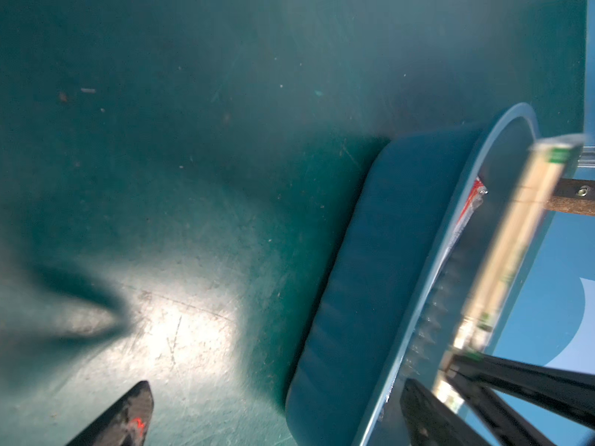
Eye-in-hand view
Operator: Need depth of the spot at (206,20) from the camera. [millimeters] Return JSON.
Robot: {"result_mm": 92}
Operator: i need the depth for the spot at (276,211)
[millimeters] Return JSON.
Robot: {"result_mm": 133}
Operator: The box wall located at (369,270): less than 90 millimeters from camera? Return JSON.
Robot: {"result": false}
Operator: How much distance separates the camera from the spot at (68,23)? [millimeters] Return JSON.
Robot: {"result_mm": 70}
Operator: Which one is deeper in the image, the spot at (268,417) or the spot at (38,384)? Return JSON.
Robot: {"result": "spot at (268,417)"}
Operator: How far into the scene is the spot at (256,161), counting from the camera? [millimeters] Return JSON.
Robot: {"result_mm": 118}
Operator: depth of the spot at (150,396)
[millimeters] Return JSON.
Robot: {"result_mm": 84}
